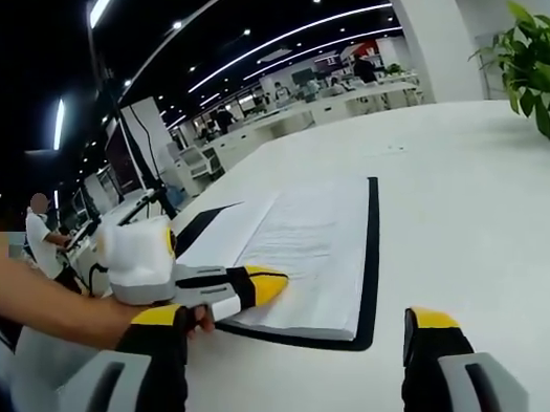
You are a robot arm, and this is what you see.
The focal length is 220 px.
Camera-to-folder @ (371,263) range in cm? Roughly is fine.
approx. 22 cm
Which of the spot at (232,137) or the spot at (166,294) is the shorter distance from the camera?
the spot at (166,294)
Now find how far the spot at (306,180) is from the folder @ (371,263). Use cm. Roughly is fine.
approx. 31 cm
Which sits closer to the camera, the spot at (356,243) or the spot at (410,132), in this frame?
the spot at (356,243)
